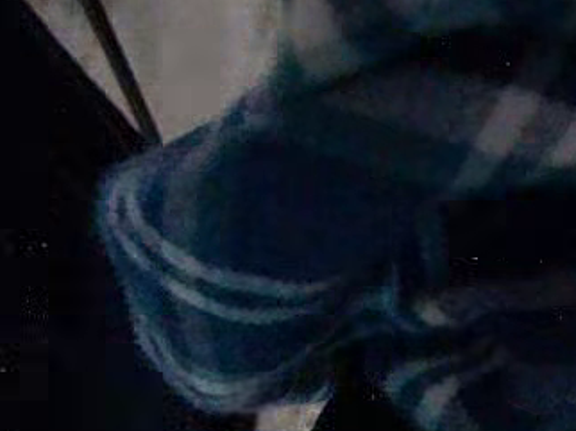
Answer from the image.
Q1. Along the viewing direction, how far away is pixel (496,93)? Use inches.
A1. 2.1 in

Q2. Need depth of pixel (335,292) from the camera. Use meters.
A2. 0.060 m

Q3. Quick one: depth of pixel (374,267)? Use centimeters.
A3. 5.8 cm

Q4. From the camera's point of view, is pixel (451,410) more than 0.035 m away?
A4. yes

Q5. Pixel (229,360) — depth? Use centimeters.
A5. 6.5 cm

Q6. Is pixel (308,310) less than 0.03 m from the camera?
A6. no

